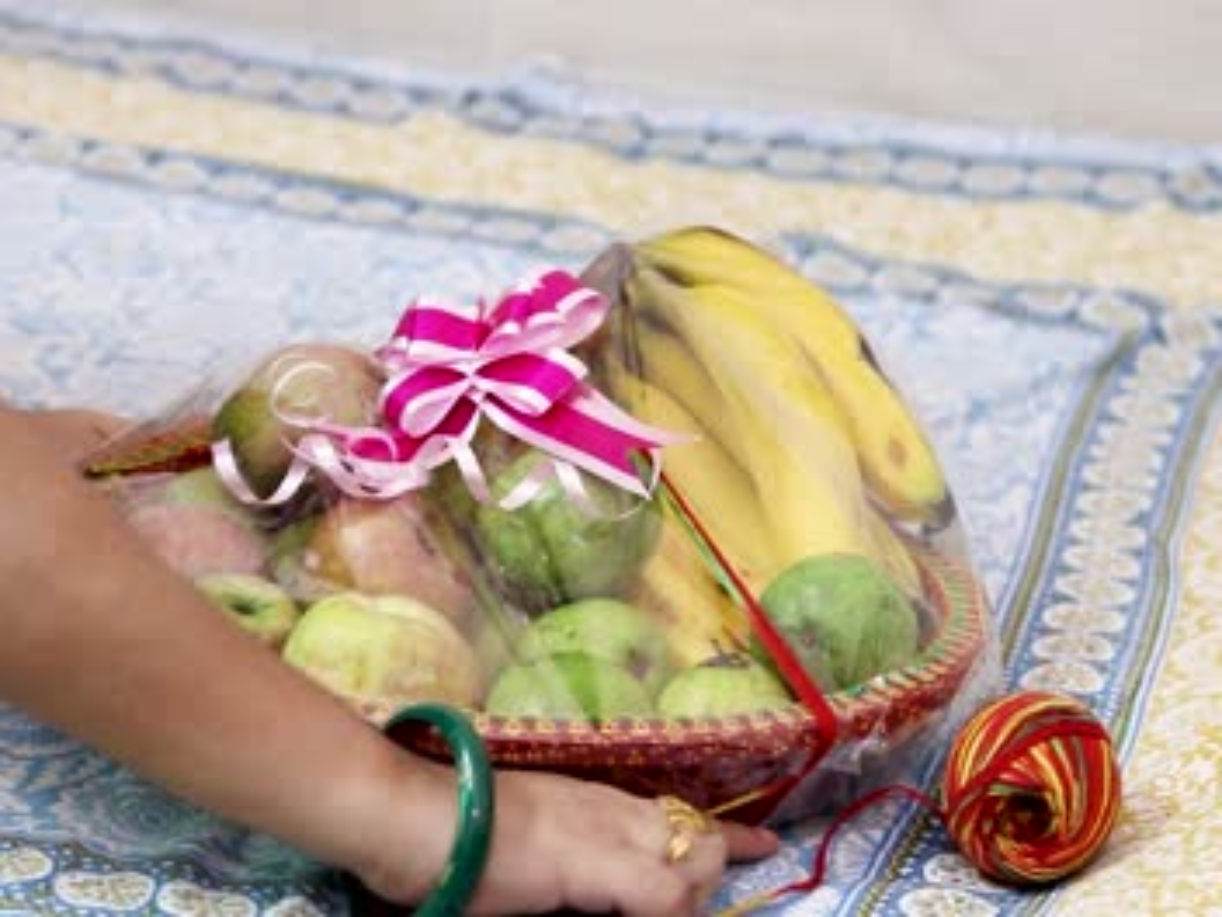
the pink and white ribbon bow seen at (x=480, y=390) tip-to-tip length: 0.2 meters
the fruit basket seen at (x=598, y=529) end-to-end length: 0.3 meters
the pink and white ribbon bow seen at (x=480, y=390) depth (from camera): 1.8 meters
